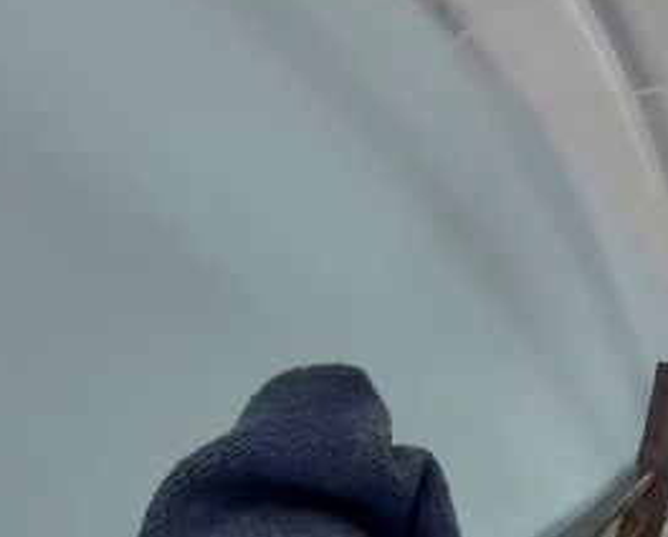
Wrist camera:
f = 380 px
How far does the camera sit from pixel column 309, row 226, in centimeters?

44.5 centimeters

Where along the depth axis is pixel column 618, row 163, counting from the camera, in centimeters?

428.7 centimeters

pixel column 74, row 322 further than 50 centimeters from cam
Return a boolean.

false

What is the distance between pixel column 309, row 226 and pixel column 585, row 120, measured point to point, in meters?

4.944 meters

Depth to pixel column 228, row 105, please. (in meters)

0.420 meters

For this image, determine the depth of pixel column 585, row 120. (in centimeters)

406.7 centimeters

